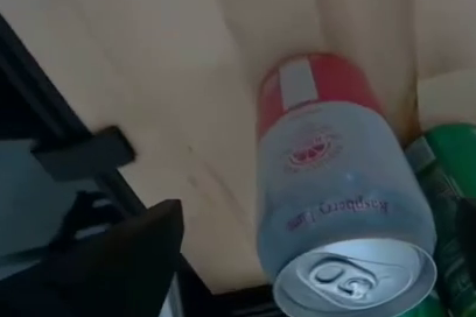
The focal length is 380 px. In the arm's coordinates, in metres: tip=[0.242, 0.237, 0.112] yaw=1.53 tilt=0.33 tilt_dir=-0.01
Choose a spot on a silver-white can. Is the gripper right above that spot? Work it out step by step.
Silver-white can: pixel (337, 204)
Where the gripper would land: (298, 82)
Error right in the picture ≈ 0.009 m
Error up in the picture ≈ -0.005 m
Picture right, in the arm's axes = (cos(yaw), sin(yaw)) = (cos(1.53), sin(1.53)) = (0.041, 0.999)
Picture up, in the arm's axes = (-sin(yaw), cos(yaw)) = (-0.999, 0.041)
Move = error right · picture right + error up · picture up = 0.009 · (0.041, 0.999) + (-0.005) · (-0.999, 0.041) = (0.005, 0.009) m
Goal = tip + move = (0.242, 0.237) + (0.005, 0.009) = (0.247, 0.246) m
Length of the move = √(0.005² + 0.009²) = 0.010 m
Lined up (within 0.02 m)? 0.010 < 0.02, so yes
